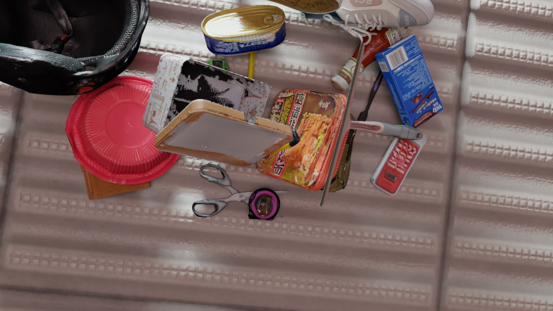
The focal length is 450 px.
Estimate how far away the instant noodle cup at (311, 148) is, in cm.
77.1
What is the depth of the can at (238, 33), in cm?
79.6
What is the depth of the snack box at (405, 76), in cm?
82.6
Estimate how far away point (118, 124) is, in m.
0.715
